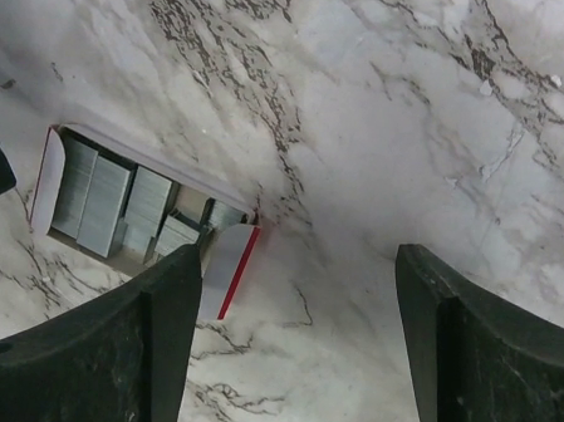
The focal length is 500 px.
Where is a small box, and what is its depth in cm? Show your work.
Position in the image: (124, 205)
Opposite edges: (42, 163), (244, 268)
Apparent size = sqrt((244 - 42)^2 + (268 - 163)^2) = 228 px
Physical size: about 7.4 cm
Distance from the camera = focal length * physical size / apparent size = 500 * 7.4 / 228 = 16.2 cm
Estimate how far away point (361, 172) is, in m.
0.147
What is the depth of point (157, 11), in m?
0.144
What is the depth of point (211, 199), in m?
0.156
